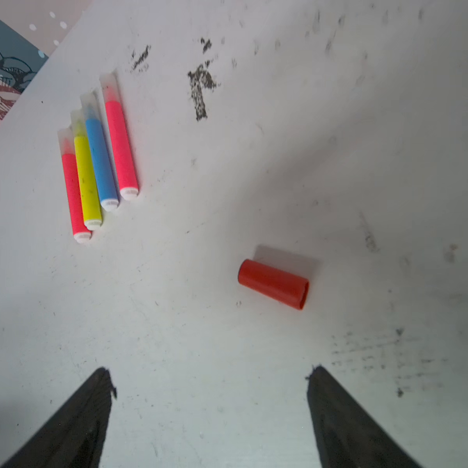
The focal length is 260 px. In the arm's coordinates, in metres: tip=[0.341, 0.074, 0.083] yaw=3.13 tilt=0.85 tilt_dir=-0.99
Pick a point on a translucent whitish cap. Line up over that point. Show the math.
Translucent whitish cap: at (108, 83)
Where the gripper would land: (274, 344)
Offset right in the image: about -0.153 m
Offset up in the image: about 0.219 m
Image right, in the arm's axes = (cos(yaw), sin(yaw)) = (cos(3.13), sin(3.13)) = (-1.000, 0.012)
Image up, in the arm's axes = (-sin(yaw), cos(yaw)) = (-0.012, -1.000)
Move = offset right * image right + offset up * image up = -0.153 * (-1.000, 0.012) + 0.219 * (-0.012, -1.000) = (0.150, -0.221) m
New position = tip + move = (0.341, 0.074) + (0.150, -0.221) = (0.491, -0.147) m
Length of the move = sqrt(0.150^2 + (-0.221)^2) = 0.267 m
Lined up already (within 0.02 m)? 0.267 >= 0.02, so no
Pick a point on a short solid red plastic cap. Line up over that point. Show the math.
Short solid red plastic cap: at (273, 284)
Where the gripper would land: (274, 344)
Offset right in the image: about 0.006 m
Offset up in the image: about 0.032 m
Image right, in the arm's axes = (cos(yaw), sin(yaw)) = (cos(3.13), sin(3.13)) = (-1.000, 0.012)
Image up, in the arm's axes = (-sin(yaw), cos(yaw)) = (-0.012, -1.000)
Move = offset right * image right + offset up * image up = 0.006 * (-1.000, 0.012) + 0.032 * (-0.012, -1.000) = (-0.006, -0.032) m
New position = tip + move = (0.341, 0.074) + (-0.006, -0.032) = (0.335, 0.042) m
Length of the move = sqrt((-0.006)^2 + (-0.032)^2) = 0.033 m
Lined up already (within 0.02 m)? 0.033 >= 0.02, so no
